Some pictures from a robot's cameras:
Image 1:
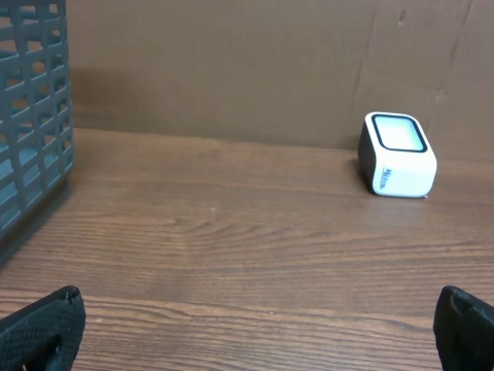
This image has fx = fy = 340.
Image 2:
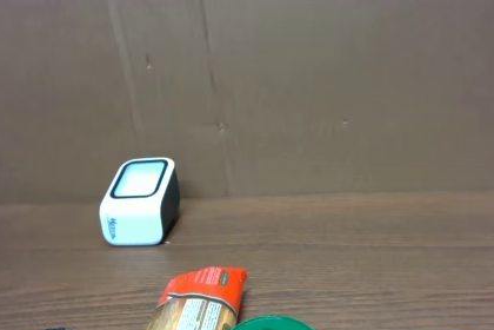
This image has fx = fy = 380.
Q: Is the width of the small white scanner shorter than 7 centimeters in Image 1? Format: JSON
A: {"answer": false}
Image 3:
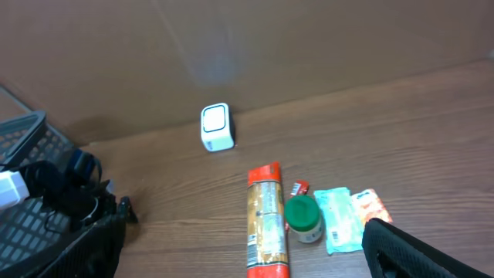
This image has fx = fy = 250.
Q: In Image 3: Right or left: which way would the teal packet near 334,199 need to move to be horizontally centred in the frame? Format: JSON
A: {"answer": "left"}
